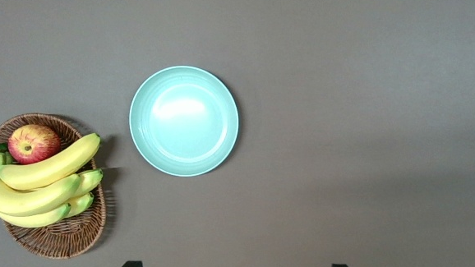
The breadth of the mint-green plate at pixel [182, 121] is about 20 cm.
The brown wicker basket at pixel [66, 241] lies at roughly 62 cm from the camera.
